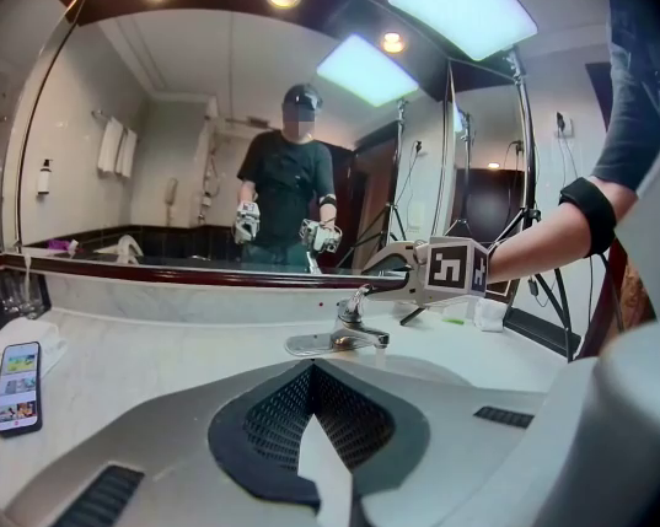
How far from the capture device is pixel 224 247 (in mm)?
1788

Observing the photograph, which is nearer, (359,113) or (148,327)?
(148,327)

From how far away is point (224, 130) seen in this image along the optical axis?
148.9 cm

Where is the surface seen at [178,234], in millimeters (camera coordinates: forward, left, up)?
(1339, 1338, 272)

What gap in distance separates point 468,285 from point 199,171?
6.517 ft

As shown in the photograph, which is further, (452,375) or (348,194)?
(348,194)

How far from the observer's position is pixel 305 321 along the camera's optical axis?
0.476 m

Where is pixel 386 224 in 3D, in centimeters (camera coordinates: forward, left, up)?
(88.5, -27.6, 19.1)

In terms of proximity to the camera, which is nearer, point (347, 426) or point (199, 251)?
point (347, 426)

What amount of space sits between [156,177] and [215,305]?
162.8 centimetres

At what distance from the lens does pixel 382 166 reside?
1816 millimetres

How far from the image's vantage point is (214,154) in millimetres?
1511

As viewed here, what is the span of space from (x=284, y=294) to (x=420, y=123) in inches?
49.64

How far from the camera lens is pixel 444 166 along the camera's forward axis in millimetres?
883

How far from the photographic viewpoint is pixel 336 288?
484 millimetres

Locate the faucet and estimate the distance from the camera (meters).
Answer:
(339, 338), 0.395 meters

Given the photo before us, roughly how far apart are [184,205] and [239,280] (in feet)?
5.021

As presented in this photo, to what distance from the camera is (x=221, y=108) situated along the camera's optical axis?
1.285 m
